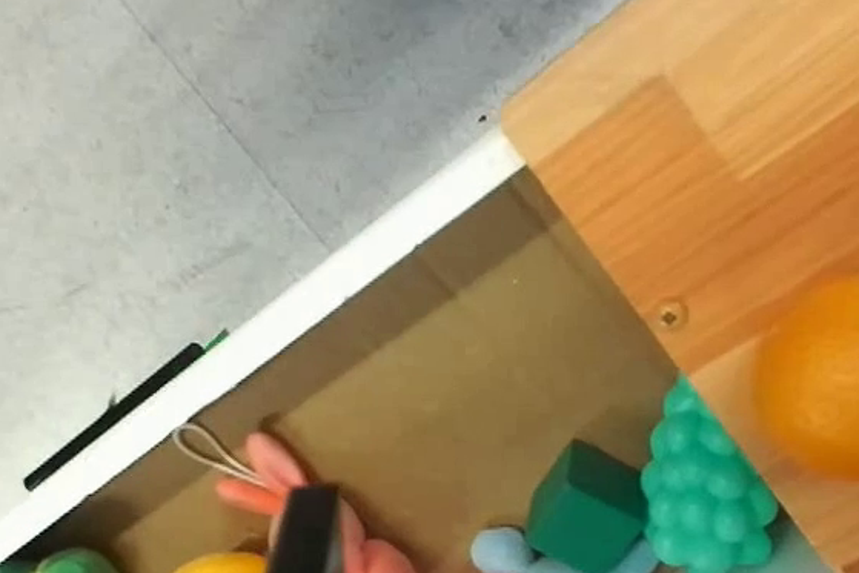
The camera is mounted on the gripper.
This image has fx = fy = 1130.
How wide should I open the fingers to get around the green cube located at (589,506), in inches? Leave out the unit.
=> 1.4
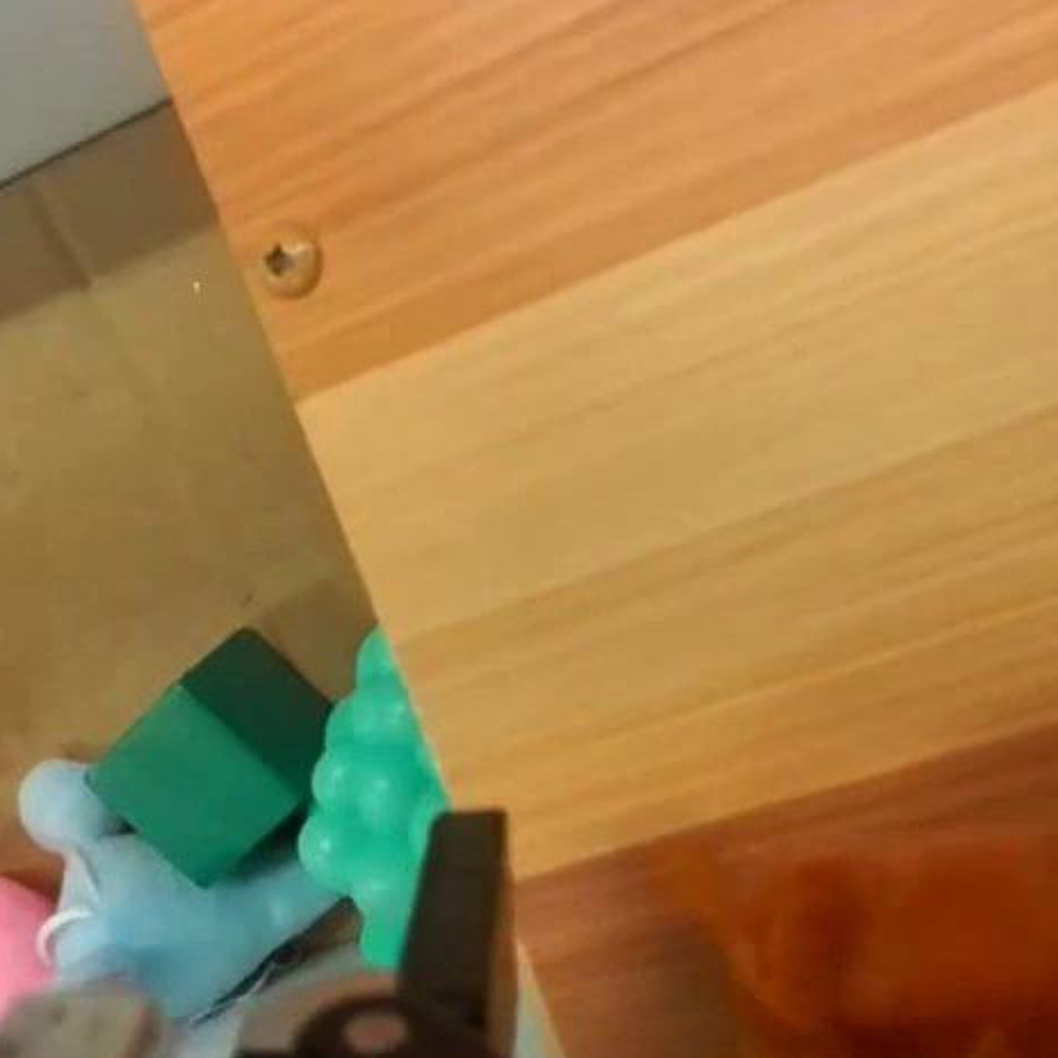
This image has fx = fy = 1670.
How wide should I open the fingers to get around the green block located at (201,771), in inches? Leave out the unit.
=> 1.5
